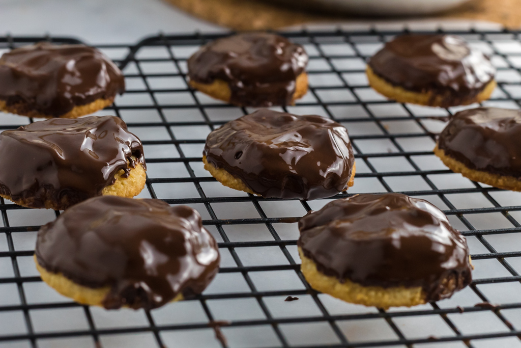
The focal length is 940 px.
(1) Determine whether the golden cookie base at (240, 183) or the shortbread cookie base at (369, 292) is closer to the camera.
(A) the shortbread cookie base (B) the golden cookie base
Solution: A
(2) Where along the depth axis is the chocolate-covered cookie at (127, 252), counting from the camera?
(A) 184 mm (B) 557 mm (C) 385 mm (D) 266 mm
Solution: D
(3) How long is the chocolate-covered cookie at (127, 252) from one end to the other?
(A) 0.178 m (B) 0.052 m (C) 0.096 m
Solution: B
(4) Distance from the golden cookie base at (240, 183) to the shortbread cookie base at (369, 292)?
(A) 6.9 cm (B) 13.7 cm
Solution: A
